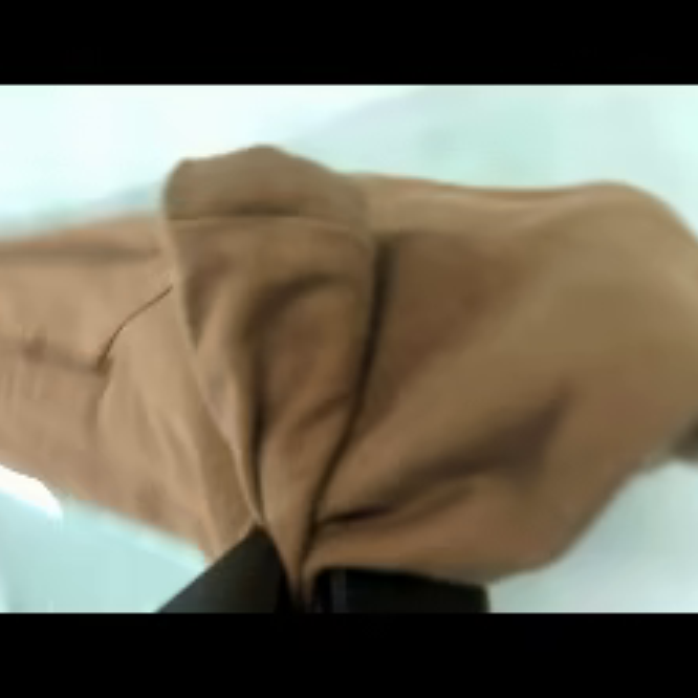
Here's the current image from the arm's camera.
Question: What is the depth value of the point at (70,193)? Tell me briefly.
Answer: 31 cm or so.

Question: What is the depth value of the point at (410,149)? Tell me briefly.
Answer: 20 cm or so.

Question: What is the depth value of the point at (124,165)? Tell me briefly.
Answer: 28 cm or so.

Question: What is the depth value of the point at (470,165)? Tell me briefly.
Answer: 19 cm or so.

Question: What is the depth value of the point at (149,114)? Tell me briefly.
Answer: 27 cm or so.

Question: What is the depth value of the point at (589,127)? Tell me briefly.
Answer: 17 cm or so.

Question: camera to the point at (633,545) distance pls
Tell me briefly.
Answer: Depth: 18 cm.

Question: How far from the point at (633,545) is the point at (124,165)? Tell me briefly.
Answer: Looks like 22 cm.

